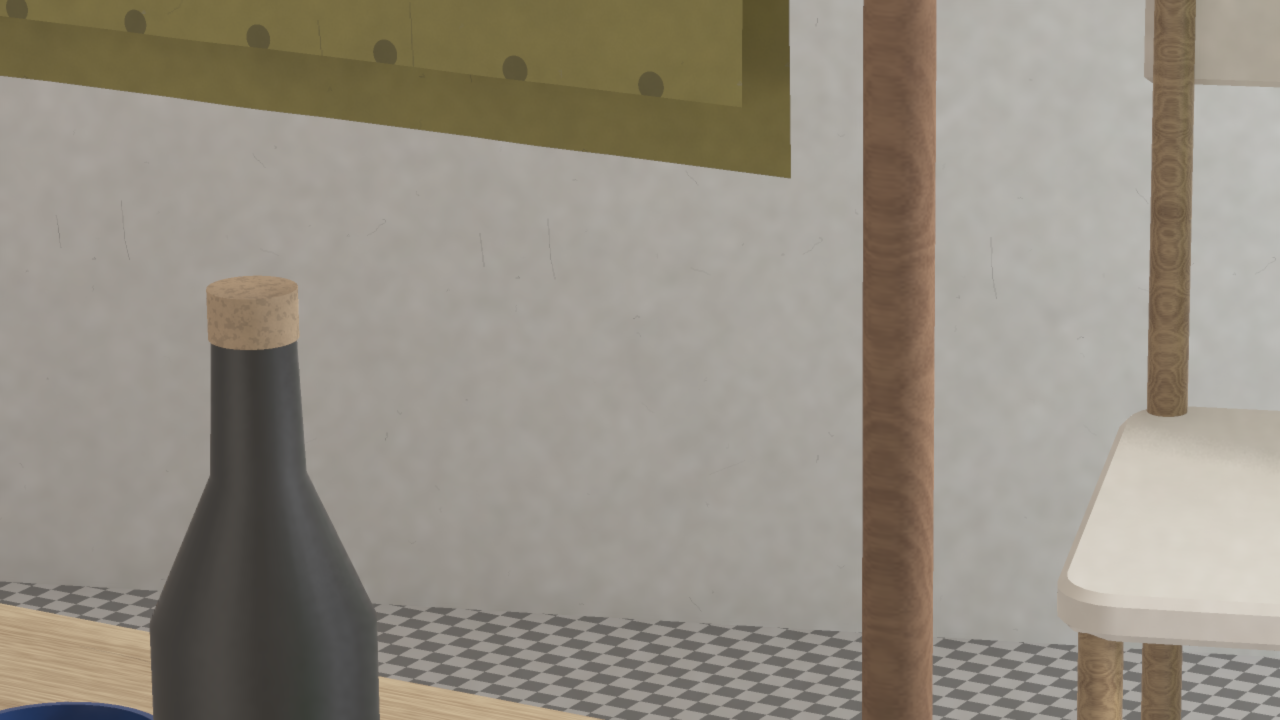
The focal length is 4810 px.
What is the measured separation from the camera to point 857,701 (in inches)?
160.86

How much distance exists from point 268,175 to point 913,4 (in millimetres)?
2640

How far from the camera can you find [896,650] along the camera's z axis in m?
1.713

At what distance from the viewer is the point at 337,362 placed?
429.0 cm

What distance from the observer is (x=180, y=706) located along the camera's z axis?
5.207 feet

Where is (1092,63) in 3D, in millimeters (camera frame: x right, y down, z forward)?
(383, -251, 4071)

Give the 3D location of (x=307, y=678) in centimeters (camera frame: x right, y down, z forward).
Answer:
(-10.9, 10.4, 157.8)

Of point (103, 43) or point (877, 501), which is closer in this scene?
point (877, 501)

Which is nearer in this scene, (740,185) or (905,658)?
(905,658)

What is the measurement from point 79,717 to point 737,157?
0.322 meters

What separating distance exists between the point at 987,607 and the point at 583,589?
0.364m

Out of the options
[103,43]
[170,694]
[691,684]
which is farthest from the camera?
[691,684]

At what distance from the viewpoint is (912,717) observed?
5.647ft

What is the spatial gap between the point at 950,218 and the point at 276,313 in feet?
8.529

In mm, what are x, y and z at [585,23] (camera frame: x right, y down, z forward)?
(-19, -120, 1710)

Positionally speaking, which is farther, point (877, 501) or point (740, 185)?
point (740, 185)

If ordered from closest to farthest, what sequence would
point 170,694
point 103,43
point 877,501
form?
1. point 170,694
2. point 877,501
3. point 103,43

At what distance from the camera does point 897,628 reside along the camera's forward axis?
1.711 metres

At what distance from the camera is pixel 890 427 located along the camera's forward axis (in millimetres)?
1691

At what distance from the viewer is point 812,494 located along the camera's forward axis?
13.877ft

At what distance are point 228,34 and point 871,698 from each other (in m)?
0.345

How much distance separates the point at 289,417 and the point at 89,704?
0.806 feet

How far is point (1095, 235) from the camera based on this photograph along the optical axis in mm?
4112
